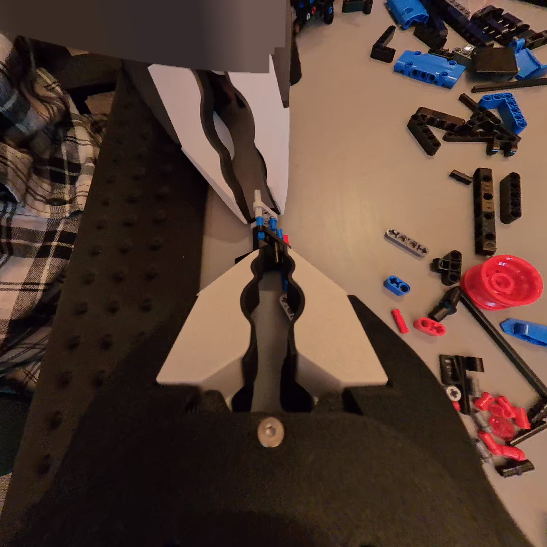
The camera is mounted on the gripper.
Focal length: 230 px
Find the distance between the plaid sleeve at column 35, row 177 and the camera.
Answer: 186 millimetres
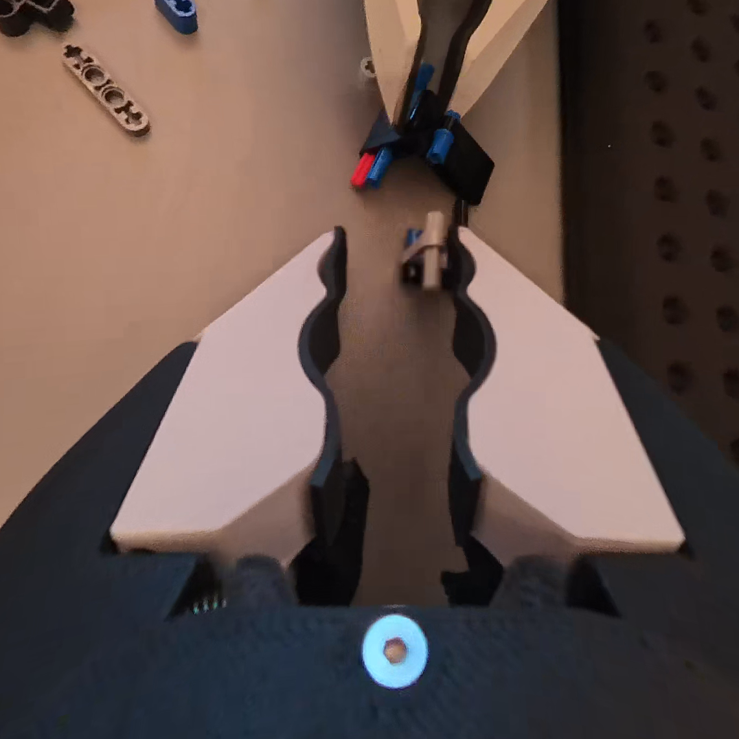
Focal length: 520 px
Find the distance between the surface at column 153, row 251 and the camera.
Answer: 144 millimetres
